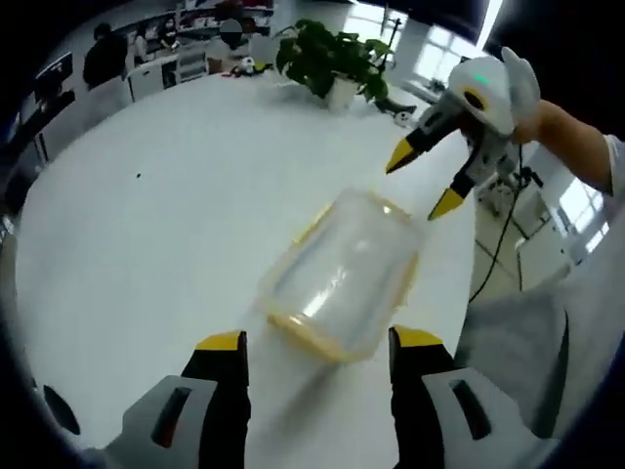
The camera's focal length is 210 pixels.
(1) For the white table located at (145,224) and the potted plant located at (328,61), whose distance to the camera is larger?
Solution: The potted plant lies farther out.
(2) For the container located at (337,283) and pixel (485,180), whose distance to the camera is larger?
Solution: The container located at (337,283) lies farther out.
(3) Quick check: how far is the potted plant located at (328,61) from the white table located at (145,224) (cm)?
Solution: ~55.2 centimeters
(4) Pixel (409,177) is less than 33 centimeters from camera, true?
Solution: no
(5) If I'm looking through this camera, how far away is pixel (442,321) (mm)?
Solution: About 243 millimeters from the camera.
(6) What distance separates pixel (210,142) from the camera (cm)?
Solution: Around 34.8 centimeters.
